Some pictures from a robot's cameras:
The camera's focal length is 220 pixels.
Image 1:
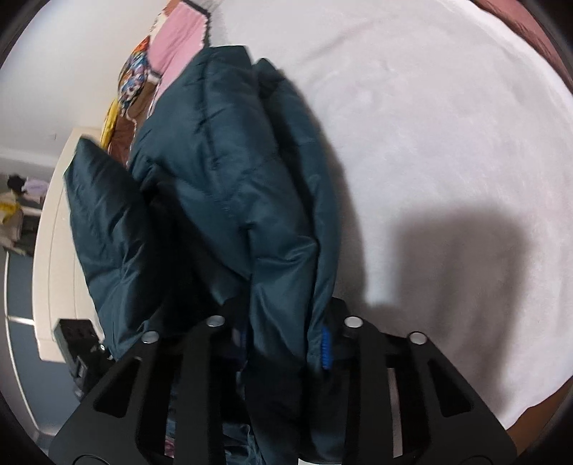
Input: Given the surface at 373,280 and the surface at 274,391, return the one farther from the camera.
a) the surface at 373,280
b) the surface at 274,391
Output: a) the surface at 373,280
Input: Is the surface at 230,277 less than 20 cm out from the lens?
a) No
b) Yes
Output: b) Yes
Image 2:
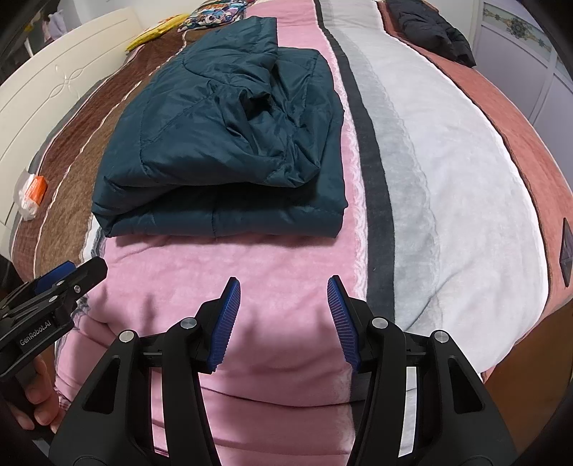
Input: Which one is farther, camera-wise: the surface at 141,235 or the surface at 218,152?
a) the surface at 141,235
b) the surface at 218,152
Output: a) the surface at 141,235
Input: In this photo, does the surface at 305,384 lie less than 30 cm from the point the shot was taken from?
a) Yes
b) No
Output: a) Yes
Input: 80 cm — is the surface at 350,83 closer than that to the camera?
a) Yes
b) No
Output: a) Yes
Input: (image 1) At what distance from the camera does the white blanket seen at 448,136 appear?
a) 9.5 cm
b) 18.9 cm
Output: a) 9.5 cm
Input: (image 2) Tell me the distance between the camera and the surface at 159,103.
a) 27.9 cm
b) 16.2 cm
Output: b) 16.2 cm
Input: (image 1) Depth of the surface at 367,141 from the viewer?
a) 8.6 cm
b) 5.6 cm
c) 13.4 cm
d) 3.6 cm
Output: c) 13.4 cm
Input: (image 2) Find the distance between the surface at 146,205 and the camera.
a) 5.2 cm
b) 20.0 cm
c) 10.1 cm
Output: b) 20.0 cm
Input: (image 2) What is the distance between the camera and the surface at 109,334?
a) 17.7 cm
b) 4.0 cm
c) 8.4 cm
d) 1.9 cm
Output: a) 17.7 cm
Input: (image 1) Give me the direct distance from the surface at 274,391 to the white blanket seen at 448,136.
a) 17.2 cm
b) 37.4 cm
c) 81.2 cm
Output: a) 17.2 cm
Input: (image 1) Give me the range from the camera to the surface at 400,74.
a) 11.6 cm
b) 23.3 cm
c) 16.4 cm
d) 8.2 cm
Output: a) 11.6 cm
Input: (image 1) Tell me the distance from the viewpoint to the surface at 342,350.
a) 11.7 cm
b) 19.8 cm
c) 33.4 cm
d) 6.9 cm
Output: d) 6.9 cm
